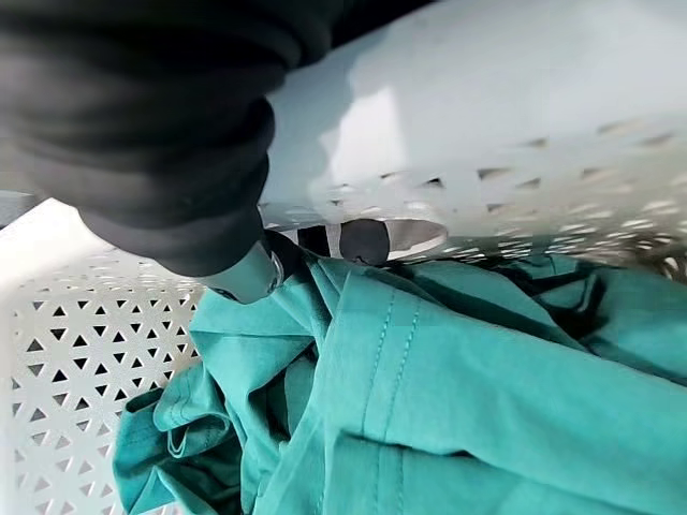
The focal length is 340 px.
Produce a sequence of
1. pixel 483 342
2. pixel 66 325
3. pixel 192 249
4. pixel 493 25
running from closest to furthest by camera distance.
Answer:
pixel 493 25 < pixel 192 249 < pixel 483 342 < pixel 66 325

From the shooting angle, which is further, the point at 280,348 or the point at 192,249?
the point at 280,348

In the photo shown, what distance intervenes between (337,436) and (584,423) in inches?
2.36

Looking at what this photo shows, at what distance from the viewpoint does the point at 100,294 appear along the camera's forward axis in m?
0.182

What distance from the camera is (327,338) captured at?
0.098 meters

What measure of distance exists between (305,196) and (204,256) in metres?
0.027

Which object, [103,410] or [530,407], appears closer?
[530,407]

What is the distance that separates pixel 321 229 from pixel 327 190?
0.132 ft

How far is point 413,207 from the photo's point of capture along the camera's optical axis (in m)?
0.084

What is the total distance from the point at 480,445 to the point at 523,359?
0.024 m

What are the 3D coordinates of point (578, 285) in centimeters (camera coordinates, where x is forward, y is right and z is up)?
(13.0, 9.6, -0.5)

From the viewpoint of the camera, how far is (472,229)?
99 millimetres

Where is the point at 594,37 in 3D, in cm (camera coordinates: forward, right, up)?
(3.8, 3.0, 2.7)

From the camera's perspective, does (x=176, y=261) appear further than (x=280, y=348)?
No

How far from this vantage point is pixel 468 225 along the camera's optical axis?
96 mm

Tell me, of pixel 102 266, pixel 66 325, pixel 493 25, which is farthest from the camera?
pixel 66 325

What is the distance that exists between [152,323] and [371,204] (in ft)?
0.565

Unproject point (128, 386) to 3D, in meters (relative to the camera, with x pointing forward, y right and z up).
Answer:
(0.194, -0.113, -0.064)

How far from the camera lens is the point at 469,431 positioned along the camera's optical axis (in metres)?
0.084

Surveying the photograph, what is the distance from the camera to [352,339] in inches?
3.73

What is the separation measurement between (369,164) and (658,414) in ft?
0.293

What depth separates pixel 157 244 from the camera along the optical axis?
61mm

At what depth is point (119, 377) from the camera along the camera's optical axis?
0.622ft
